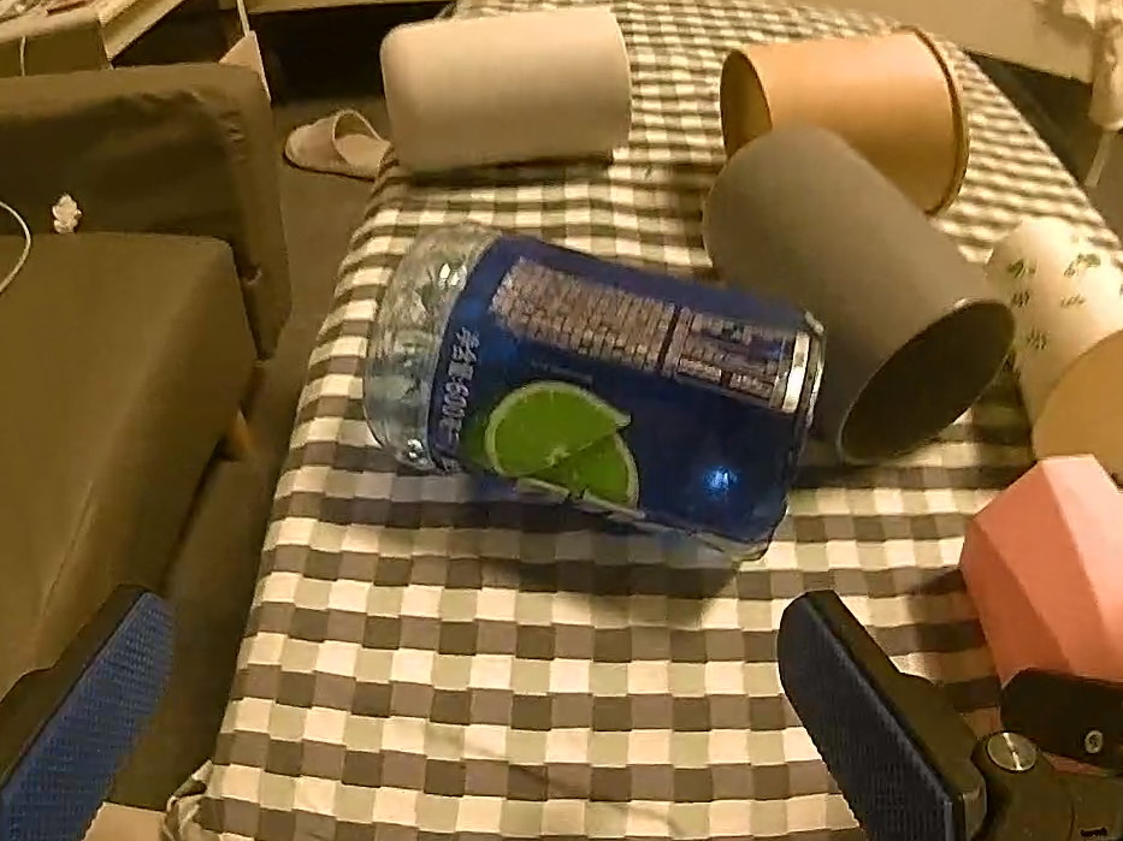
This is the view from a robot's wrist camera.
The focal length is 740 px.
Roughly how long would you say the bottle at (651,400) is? 0.107 m
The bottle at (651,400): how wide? 0.059 m
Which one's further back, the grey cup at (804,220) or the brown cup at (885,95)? The brown cup
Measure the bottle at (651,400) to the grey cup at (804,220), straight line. 0.089 m
